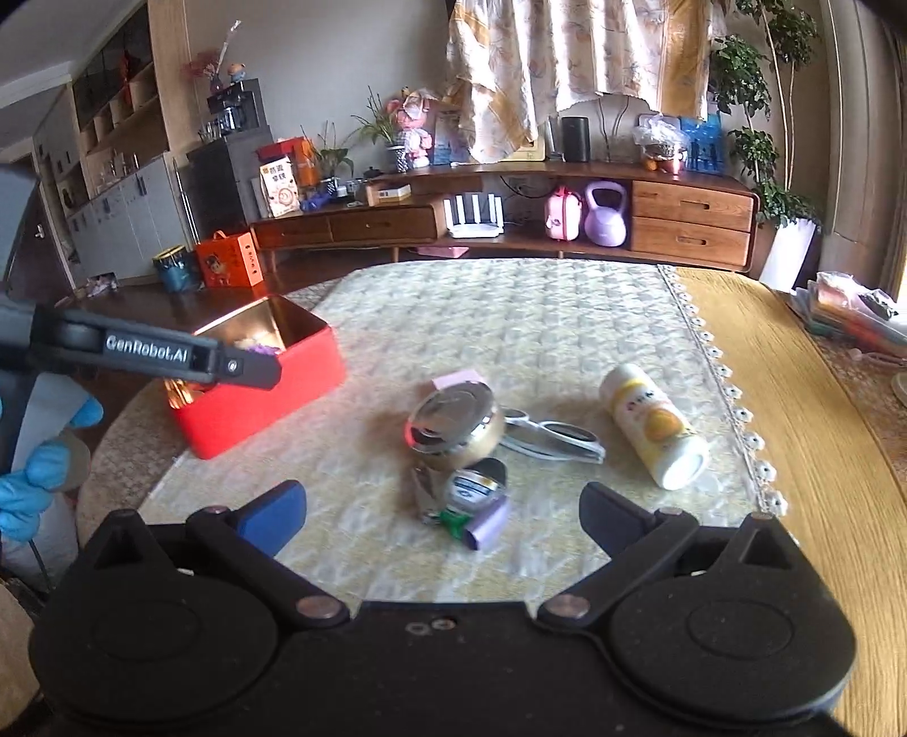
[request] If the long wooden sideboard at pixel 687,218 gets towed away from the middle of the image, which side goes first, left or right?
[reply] Right.
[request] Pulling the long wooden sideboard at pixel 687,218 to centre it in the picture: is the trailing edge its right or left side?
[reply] Right.
